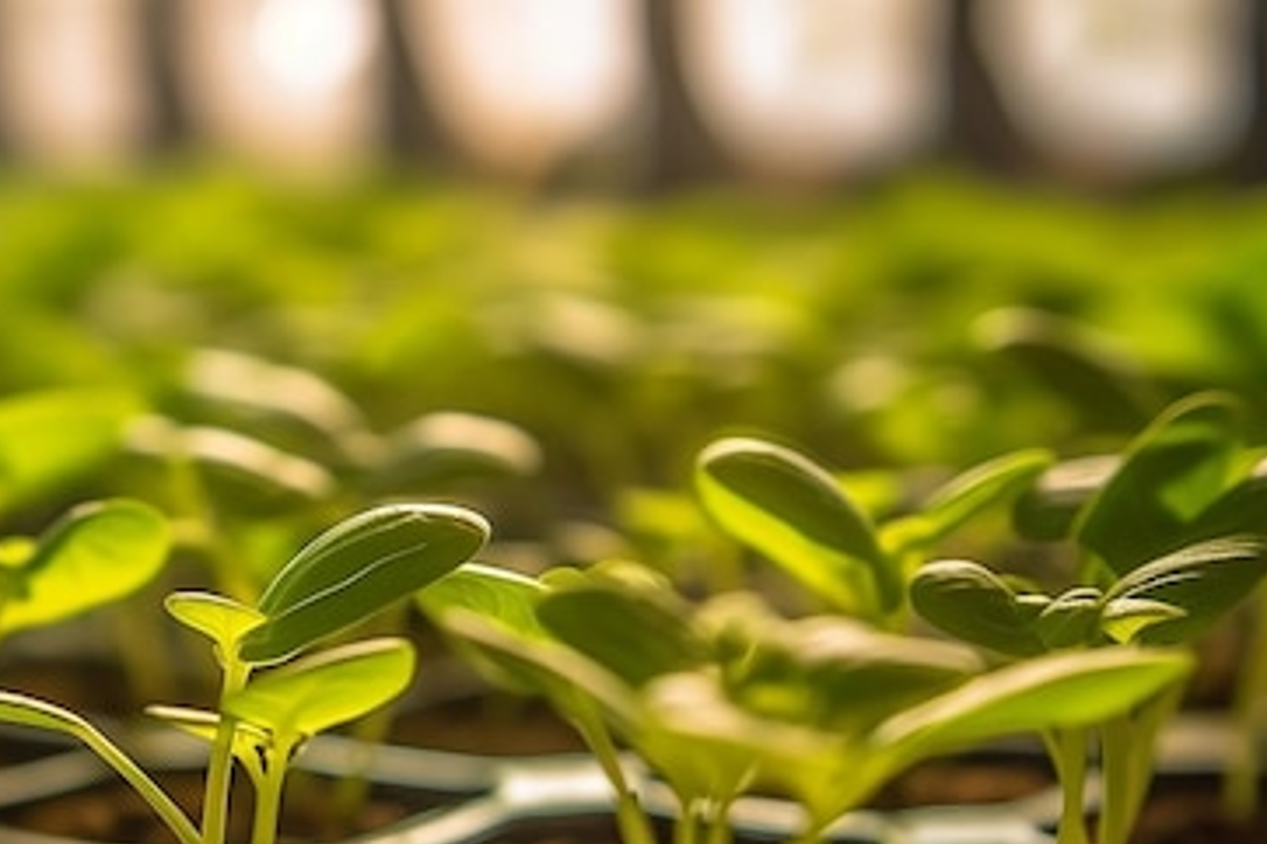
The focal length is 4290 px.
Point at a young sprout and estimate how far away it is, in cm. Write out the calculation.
Pixel: (750, 737)
Opposite edges: (491, 667), (1184, 667)
Size in pixels = 1184 − 491 = 693 px
Real size ≈ 4.9 cm
Distance from the camera = focal length × real size / size in pixels = 4290 × 4.9 / 693 = 30.3 cm
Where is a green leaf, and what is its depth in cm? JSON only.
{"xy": [22, 716], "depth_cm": 33.5}
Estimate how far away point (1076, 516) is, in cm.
35.8
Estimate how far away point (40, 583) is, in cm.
37.0
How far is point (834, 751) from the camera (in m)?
0.301
